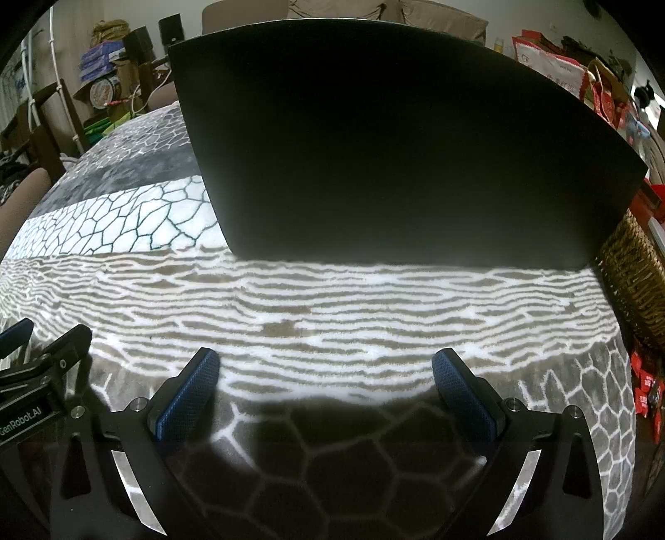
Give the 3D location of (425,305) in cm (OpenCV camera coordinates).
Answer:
(5.1, 1.5, 12.6)

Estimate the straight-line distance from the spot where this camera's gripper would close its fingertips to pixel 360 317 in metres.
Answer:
0.023

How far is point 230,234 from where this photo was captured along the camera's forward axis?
128 millimetres

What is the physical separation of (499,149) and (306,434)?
14.3 centimetres

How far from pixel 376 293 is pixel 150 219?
184mm

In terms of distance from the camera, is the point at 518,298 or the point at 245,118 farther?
the point at 518,298

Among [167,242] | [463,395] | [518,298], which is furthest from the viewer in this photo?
[167,242]

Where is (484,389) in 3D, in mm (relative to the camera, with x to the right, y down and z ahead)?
(57, 40, 73)

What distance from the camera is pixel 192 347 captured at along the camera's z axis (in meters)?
0.111

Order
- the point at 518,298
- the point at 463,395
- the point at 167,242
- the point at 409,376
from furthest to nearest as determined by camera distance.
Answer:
the point at 167,242 > the point at 518,298 > the point at 409,376 > the point at 463,395

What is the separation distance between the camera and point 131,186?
8.21 inches

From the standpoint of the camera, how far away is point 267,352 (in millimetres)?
111

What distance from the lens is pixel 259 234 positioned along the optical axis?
12.7 cm

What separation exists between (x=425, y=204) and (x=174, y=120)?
0.473 meters

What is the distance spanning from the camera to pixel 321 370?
107 mm

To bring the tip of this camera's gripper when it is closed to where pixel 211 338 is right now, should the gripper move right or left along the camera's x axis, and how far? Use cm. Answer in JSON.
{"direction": "left", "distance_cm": 5.8}

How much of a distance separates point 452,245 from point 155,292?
0.574 ft

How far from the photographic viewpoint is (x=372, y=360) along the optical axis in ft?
0.359

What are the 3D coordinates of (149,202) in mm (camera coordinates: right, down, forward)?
(-163, -68, 185)

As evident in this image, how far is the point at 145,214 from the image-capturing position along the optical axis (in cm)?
17.6

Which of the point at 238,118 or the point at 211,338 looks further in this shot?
the point at 211,338

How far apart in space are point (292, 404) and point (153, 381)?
7.2cm

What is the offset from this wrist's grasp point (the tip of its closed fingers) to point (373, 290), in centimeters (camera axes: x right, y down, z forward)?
(2.3, -2.9, 0.3)

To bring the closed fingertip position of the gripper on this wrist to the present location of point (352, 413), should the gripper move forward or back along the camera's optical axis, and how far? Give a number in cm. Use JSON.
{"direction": "back", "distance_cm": 3.4}

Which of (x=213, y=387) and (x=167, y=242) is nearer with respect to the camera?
(x=213, y=387)

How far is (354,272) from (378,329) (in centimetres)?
3.5

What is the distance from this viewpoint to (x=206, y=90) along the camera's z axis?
6.7 cm
